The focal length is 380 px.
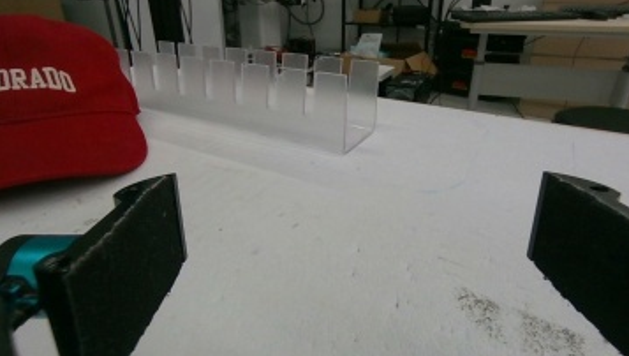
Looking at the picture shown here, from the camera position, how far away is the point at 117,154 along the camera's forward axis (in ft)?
0.953

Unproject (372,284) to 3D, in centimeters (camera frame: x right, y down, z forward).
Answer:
(2.8, 5.2, 18.7)

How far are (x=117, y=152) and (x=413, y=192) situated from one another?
0.730 ft

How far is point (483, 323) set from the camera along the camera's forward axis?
0.165 metres

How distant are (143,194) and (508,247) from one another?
19.7cm

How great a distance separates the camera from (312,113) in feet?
1.049

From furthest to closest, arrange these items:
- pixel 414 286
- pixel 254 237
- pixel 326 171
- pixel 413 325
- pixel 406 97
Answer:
pixel 406 97 > pixel 326 171 > pixel 254 237 > pixel 414 286 > pixel 413 325

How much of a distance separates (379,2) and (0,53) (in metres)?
3.314

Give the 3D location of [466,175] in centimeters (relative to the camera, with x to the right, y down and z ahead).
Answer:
(11.4, -0.2, 28.7)

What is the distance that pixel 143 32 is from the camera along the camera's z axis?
134.8 cm

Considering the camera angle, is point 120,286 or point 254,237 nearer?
point 120,286

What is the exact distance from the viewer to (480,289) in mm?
182

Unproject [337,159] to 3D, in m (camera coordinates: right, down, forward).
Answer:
(0.019, -0.015, 0.314)

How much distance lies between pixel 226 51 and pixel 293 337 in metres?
0.347

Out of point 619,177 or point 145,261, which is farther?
point 619,177

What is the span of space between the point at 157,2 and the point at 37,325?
53.77 inches

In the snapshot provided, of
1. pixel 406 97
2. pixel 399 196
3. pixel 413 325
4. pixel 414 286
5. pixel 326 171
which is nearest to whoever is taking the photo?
pixel 413 325

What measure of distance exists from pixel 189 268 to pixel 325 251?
72 millimetres

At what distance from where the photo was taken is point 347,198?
0.259 m

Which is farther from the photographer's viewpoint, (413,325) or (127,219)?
(413,325)

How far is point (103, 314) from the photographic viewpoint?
6.3 centimetres

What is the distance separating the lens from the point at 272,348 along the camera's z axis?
0.511 ft

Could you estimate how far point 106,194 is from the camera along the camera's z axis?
0.268m
